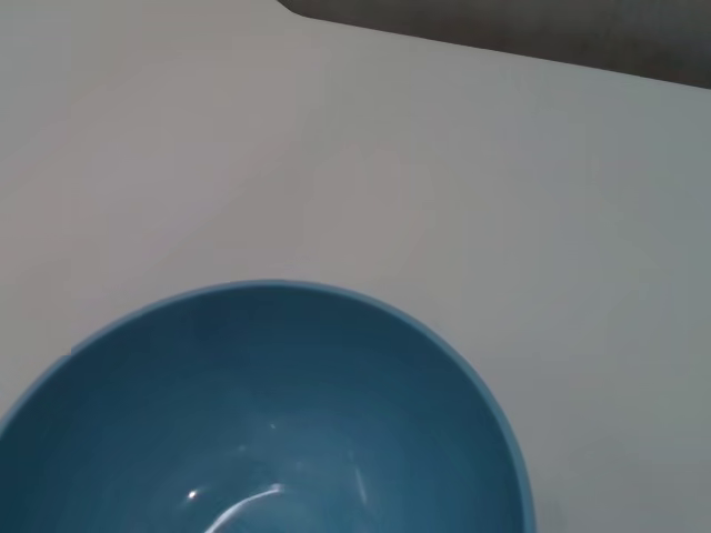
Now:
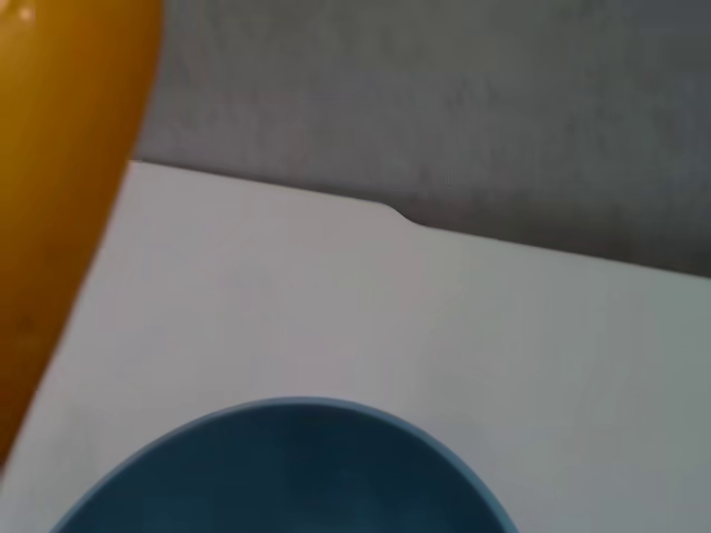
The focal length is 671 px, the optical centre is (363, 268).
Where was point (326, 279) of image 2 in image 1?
[190, 59]
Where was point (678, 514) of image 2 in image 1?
[527, 269]
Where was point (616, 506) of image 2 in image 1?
[468, 264]
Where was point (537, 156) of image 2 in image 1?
out of view
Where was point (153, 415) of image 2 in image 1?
out of view
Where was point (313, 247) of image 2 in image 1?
[179, 27]
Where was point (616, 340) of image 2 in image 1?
[489, 118]
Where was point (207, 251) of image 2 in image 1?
[55, 29]
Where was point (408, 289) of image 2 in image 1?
[280, 70]
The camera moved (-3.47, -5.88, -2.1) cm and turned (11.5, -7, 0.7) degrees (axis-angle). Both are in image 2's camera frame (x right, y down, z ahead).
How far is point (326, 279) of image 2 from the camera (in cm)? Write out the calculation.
Same point in image 1: (190, 59)
Lens distortion: small
Without the rotation = (190, 59) rotated by (-11.5, 7, -0.7) degrees = (279, 205)
Shift in y = 205 - 279 = -74 px
Pixels from centre = 205 - 268 = -63 px
Depth = (focal length * move down - pixels from centre * move ahead) / shift = (671 * (-5.88) - (-63) * (-2.1)) / (-74) = (-3945.48 - 132.3) / (-74) = -4077.78 / (-74) = 55.1 cm
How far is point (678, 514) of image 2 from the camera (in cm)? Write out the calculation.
Same point in image 1: (527, 269)
Lens distortion: small
Without the rotation = (527, 269) rotated by (-11.5, 7, -0.7) degrees = (623, 406)
Shift in y = 406 - 514 = -108 px
Pixels from centre = 406 - 268 = 138 px
Depth = (focal length * move down - pixels from centre * move ahead) / shift = (671 * (-5.88) - 138 * (-2.1)) / (-108) = (-3945.48 - (-289.8)) / (-108) = -3655.68 / (-108) = 33.8 cm
